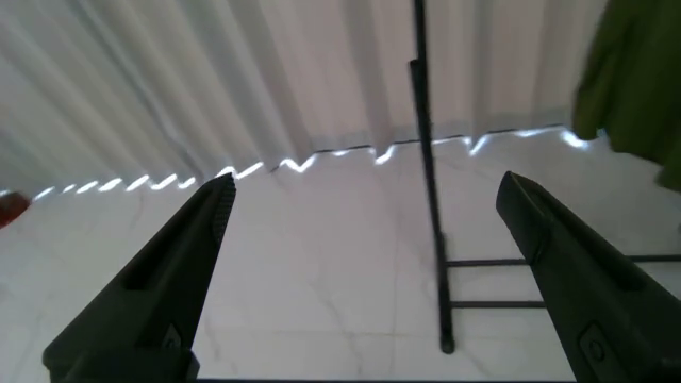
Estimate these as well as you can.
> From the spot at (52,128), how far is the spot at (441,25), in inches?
about 76.7 inches
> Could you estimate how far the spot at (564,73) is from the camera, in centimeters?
about 130.4 centimeters
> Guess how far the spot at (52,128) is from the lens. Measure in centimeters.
about 175.9 centimeters
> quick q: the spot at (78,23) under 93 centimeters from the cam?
no
